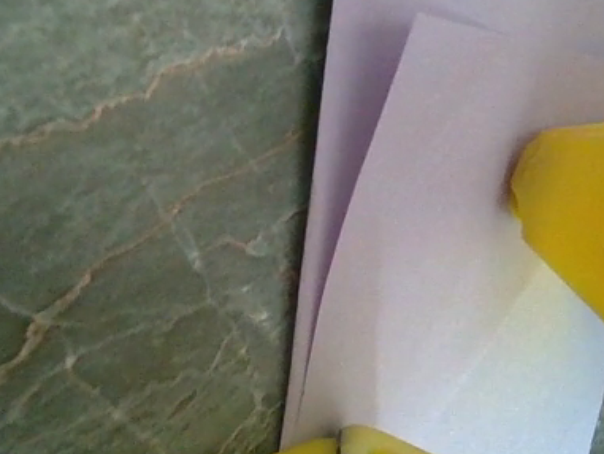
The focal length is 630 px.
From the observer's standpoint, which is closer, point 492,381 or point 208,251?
point 208,251

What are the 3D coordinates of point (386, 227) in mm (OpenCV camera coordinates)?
(12, 0, 87)

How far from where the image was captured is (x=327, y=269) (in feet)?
0.271

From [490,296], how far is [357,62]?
0.165ft

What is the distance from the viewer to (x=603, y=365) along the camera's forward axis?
14.2 centimetres

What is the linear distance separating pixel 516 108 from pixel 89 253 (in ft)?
0.226

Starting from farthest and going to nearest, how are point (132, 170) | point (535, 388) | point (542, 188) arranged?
point (535, 388), point (542, 188), point (132, 170)

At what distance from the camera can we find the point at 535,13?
0.311 feet

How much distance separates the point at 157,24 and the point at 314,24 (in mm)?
19

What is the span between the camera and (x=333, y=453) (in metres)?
0.082

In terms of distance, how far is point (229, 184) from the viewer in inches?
2.78

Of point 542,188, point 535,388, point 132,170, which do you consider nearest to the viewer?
point 132,170

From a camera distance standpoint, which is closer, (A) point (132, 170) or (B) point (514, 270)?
(A) point (132, 170)

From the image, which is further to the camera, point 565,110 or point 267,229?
point 565,110

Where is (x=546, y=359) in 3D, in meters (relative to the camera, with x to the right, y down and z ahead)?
(0.050, 0.027, 0.123)

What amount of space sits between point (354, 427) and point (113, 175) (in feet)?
0.167

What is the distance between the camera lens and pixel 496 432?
4.72 inches

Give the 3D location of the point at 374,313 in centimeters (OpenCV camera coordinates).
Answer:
(1.1, 1.3, 9.0)

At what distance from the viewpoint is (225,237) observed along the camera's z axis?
0.072 meters

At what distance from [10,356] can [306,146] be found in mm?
39

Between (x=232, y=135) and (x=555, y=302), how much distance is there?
0.080 metres

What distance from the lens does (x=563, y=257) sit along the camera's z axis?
0.091 meters

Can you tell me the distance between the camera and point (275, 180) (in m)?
0.074
